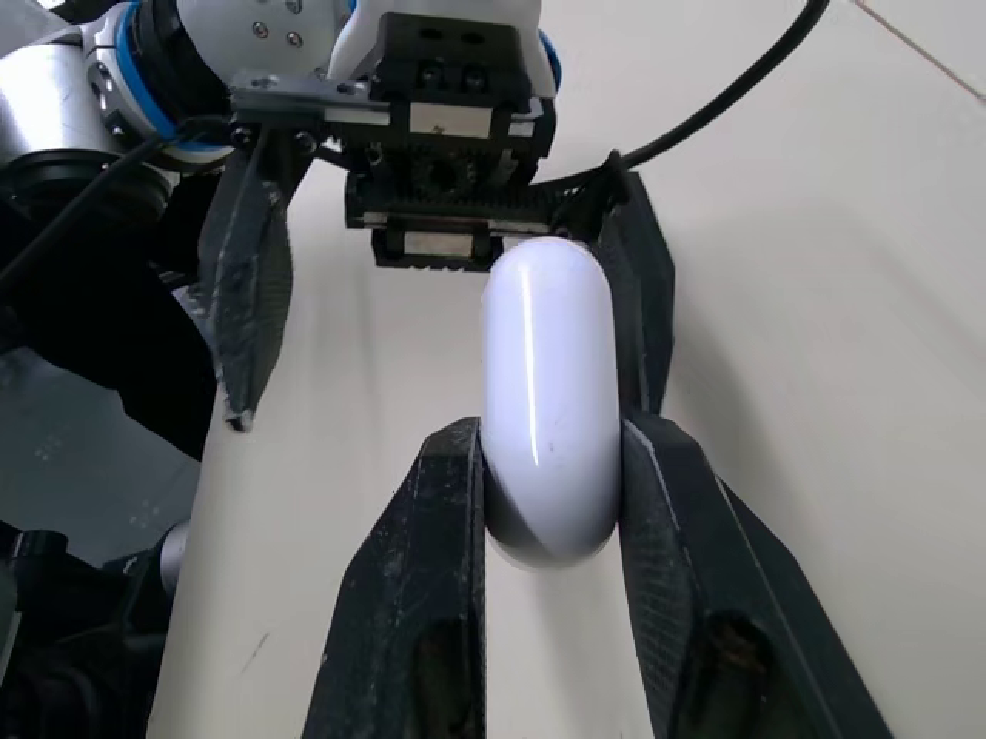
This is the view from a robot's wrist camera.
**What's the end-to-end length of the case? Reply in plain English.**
My estimate is 5.0 centimeters.

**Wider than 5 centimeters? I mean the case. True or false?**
false

